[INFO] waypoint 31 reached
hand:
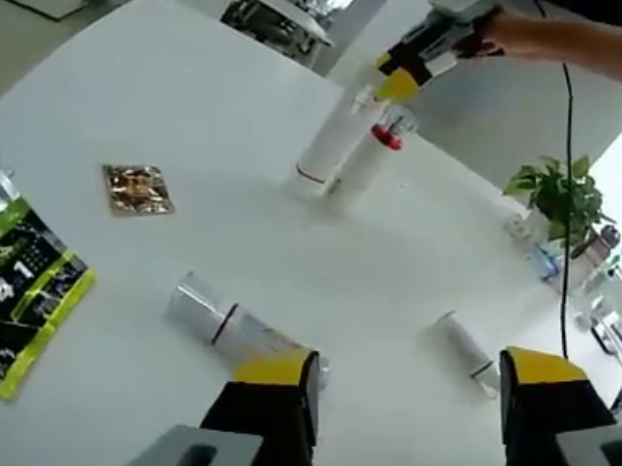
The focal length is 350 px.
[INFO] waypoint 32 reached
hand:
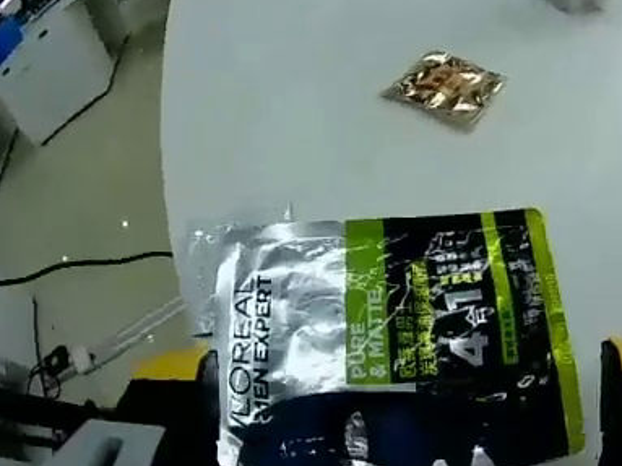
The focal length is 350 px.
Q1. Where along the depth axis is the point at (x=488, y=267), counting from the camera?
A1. approximately 136 millimetres

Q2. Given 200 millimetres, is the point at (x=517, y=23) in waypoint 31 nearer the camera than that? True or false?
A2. false

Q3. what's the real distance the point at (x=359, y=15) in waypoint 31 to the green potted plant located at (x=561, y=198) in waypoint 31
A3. approximately 2383 millimetres

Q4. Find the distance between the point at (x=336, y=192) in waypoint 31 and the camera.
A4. approximately 444 millimetres

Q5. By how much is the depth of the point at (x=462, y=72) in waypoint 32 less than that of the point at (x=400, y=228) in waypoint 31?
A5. 344 millimetres

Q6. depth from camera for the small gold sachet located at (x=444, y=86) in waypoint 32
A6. approximately 196 millimetres

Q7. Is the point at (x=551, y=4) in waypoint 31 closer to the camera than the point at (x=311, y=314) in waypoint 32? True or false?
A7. false

